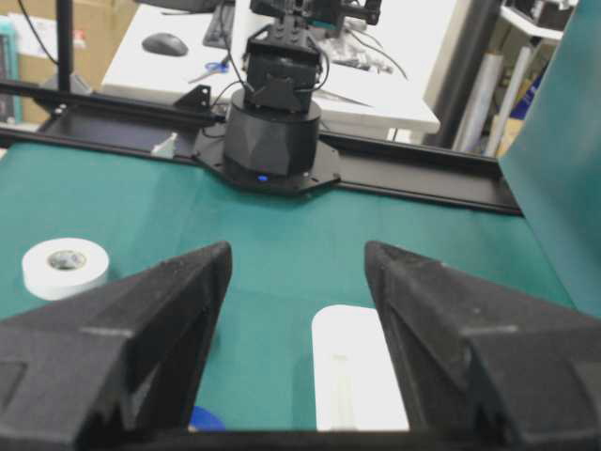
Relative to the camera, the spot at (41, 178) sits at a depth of 0.722 metres.
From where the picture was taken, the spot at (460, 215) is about 0.842 metres away.
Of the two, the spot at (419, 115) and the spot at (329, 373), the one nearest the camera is the spot at (329, 373).
